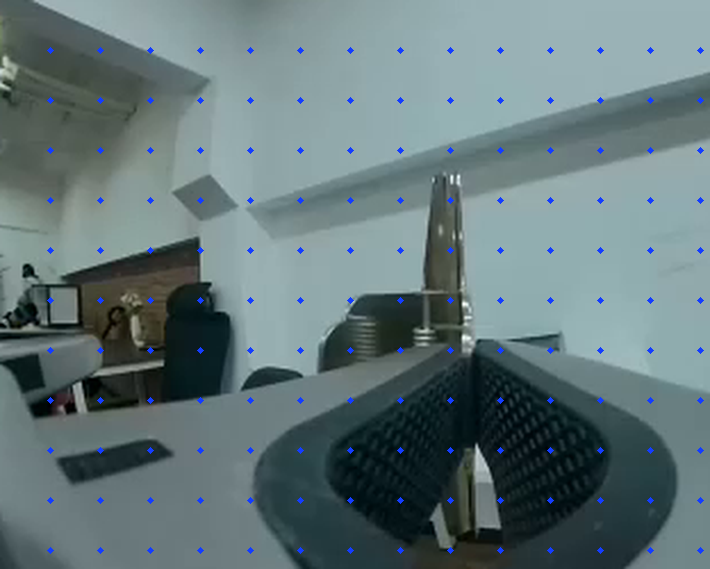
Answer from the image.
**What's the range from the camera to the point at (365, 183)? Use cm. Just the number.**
141.8

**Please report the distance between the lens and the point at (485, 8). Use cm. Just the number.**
85.1

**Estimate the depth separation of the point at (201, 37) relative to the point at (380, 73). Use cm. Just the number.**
42.2

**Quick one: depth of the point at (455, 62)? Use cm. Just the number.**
94.6

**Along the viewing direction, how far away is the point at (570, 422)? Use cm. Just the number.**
6.7

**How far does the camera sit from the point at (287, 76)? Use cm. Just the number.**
150.0

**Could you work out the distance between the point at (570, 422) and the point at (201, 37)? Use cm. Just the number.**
218.4

